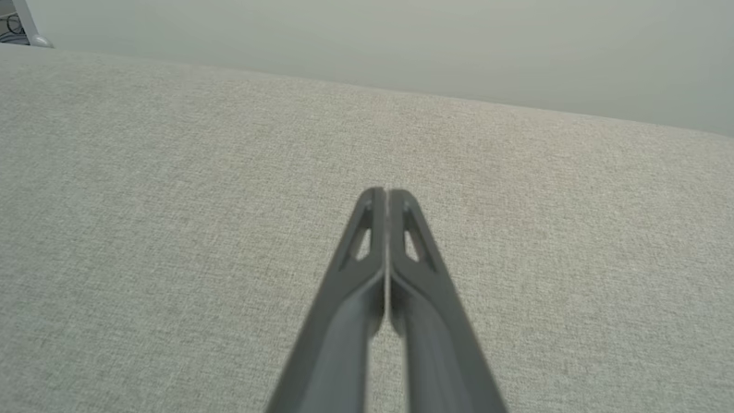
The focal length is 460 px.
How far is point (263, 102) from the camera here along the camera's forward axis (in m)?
0.412

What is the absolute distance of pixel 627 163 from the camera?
0.378 metres

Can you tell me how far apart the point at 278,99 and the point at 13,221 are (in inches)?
8.77

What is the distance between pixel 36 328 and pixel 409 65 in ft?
1.858

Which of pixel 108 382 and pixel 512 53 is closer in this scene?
pixel 108 382

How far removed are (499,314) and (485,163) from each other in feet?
0.461

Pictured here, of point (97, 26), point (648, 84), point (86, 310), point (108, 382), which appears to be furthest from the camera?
point (97, 26)

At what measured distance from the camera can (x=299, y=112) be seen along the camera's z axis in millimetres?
399

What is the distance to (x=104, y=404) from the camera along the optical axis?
215 mm

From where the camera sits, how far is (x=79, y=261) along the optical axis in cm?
26.5

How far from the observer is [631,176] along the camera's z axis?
0.362 metres

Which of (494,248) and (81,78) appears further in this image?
(81,78)

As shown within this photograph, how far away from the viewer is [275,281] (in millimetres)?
264

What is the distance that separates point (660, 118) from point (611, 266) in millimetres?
499

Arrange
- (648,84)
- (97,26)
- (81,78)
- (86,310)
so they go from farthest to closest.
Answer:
(97,26)
(648,84)
(81,78)
(86,310)

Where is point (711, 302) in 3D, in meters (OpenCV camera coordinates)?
(0.207, 0.058, 0.274)

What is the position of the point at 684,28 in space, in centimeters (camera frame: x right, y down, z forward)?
(41.9, -23.4, 56.5)

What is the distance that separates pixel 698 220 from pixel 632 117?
0.398 metres

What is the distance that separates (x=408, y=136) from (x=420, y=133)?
0.040 feet

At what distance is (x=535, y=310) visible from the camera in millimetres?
260

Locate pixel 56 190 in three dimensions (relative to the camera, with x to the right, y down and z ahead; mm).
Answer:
(-210, -10, 305)

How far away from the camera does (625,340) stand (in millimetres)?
251

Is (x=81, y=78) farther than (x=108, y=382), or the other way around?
(x=81, y=78)
